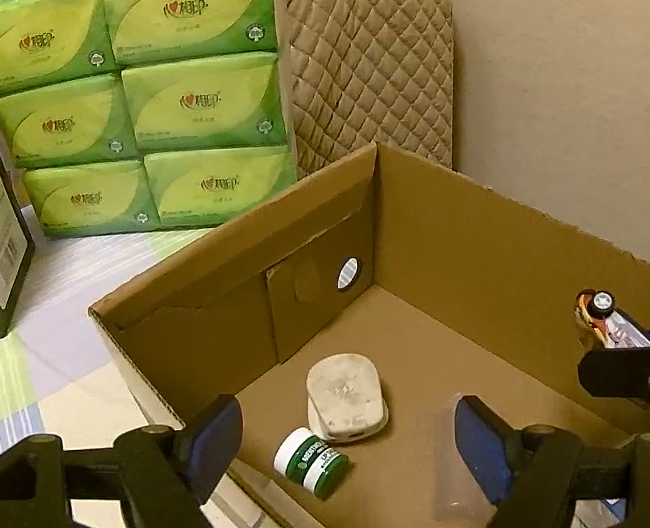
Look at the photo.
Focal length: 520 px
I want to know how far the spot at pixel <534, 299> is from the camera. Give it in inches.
Roughly 12.0 in.
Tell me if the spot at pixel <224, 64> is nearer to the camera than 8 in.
No.
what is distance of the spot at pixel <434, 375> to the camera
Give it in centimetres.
Roughly 34.9 cm.
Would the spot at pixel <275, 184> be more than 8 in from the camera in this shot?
Yes.
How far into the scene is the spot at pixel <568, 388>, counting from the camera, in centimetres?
Roughly 32.0 cm.
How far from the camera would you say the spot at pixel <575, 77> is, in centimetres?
Roughly 67.6 cm.
